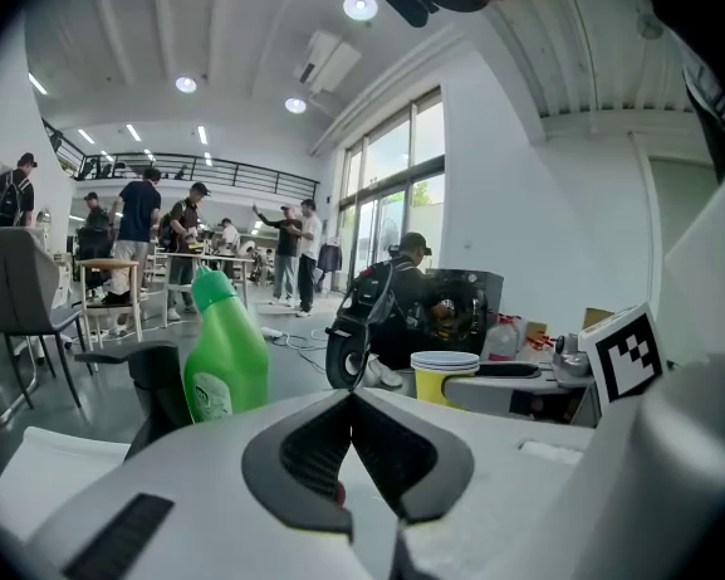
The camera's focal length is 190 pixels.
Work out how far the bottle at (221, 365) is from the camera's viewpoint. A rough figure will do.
10 centimetres
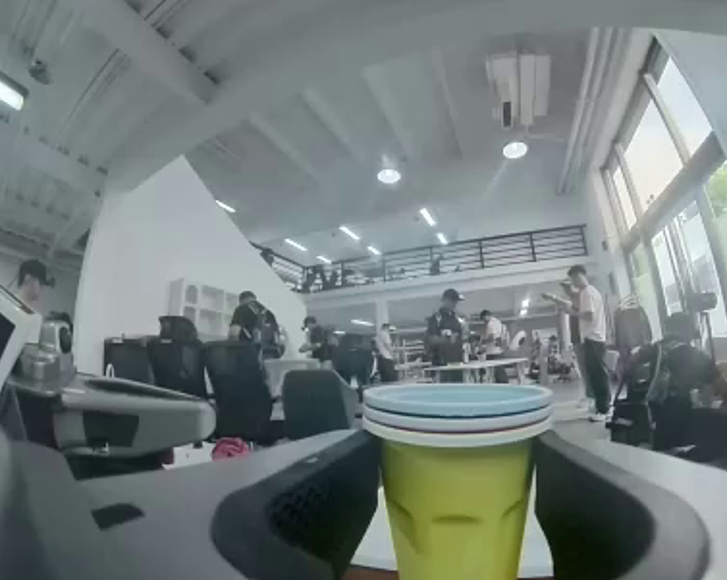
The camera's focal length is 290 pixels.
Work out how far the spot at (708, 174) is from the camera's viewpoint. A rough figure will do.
146 centimetres
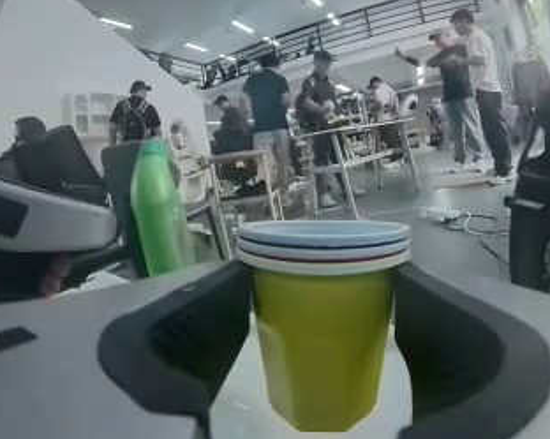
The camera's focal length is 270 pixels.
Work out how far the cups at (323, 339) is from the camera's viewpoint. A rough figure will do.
10 centimetres
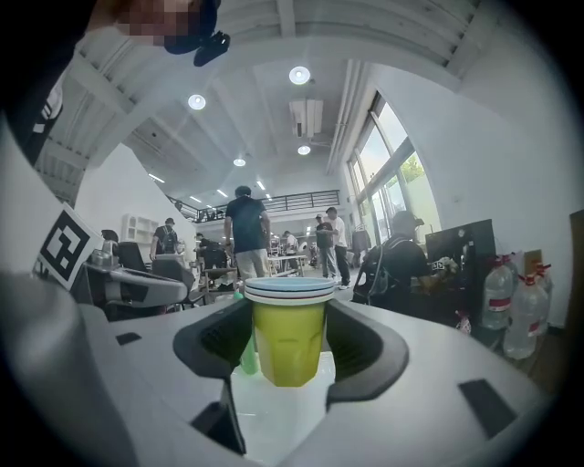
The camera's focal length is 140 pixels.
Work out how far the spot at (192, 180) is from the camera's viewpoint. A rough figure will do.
624 centimetres
